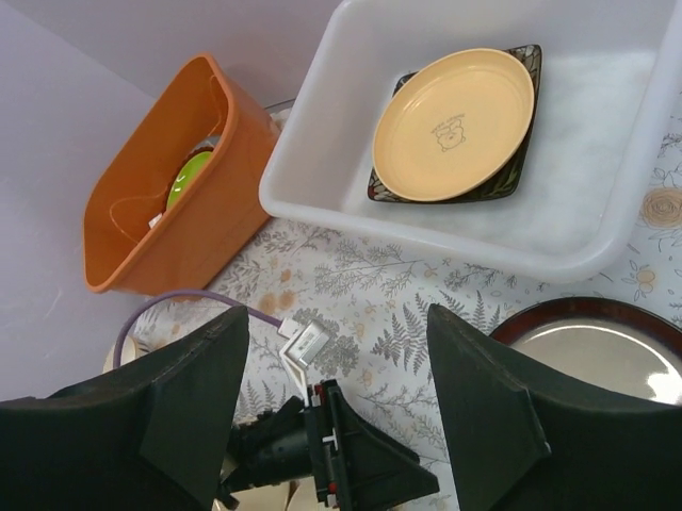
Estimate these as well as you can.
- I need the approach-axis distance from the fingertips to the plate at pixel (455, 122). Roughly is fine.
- Roughly 37 cm.
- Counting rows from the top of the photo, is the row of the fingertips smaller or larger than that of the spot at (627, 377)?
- The row number is smaller for the fingertips.
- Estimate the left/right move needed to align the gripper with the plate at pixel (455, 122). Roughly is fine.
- About 14 cm right, I think.
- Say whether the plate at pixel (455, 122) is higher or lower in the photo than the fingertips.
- The plate at pixel (455, 122) is higher in the photo.
